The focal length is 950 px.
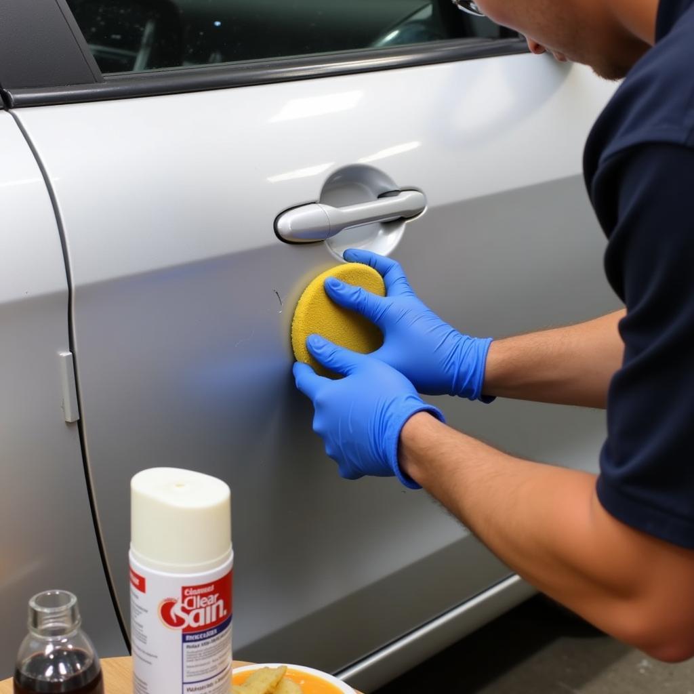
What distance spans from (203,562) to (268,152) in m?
0.60

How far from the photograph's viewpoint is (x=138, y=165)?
1031 mm

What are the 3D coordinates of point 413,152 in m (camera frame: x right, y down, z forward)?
(0.09, -0.26, 1.27)

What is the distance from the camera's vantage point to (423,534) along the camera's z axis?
1459mm

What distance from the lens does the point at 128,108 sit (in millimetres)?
1080

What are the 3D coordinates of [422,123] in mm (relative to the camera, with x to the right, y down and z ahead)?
(103, -306, 1299)

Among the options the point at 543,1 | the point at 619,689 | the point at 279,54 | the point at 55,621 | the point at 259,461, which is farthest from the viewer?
the point at 619,689

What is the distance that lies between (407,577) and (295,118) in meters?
0.70

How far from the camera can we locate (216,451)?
1.12 metres

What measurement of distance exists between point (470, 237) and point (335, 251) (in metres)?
0.22

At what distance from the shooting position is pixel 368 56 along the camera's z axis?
1.35 metres

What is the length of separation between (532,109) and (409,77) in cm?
22

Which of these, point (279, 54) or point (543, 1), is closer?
point (543, 1)

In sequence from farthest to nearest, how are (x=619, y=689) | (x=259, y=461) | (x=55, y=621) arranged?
(x=619, y=689) → (x=259, y=461) → (x=55, y=621)

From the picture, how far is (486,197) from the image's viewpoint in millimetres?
1350

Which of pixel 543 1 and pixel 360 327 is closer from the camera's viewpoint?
pixel 543 1

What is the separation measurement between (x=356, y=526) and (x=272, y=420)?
256 millimetres

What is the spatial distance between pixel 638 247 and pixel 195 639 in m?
0.46

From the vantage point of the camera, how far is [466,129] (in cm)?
134

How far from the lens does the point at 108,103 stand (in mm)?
1079

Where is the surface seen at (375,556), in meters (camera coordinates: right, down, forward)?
(0.04, 0.30, 1.38)

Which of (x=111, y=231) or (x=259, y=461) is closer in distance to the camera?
(x=111, y=231)

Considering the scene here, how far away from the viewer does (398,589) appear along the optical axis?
56.6 inches
